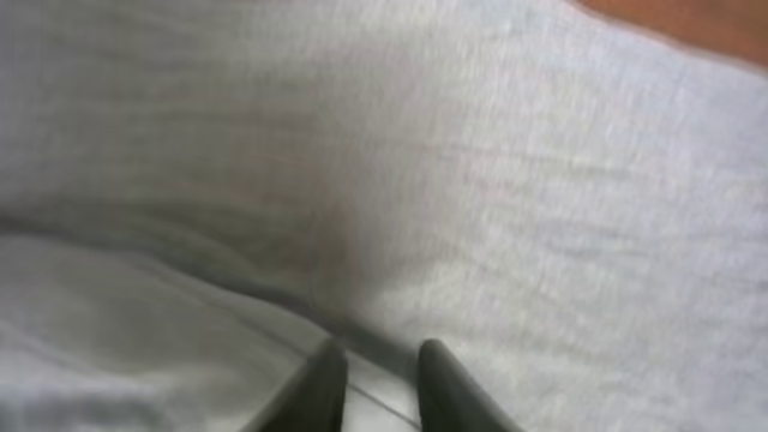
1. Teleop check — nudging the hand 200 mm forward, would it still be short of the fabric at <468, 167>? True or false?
False
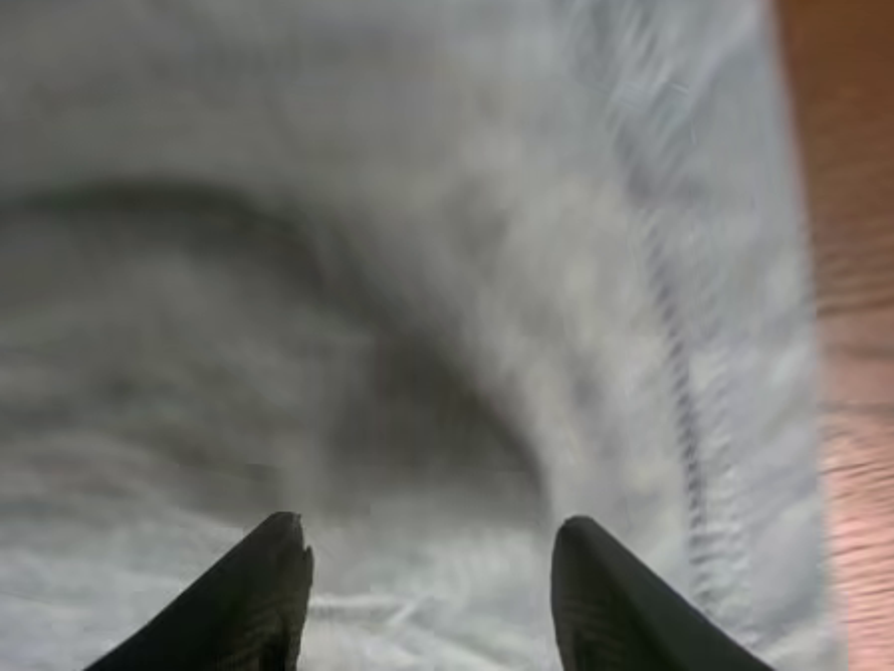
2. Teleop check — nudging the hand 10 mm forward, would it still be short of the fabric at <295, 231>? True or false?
True
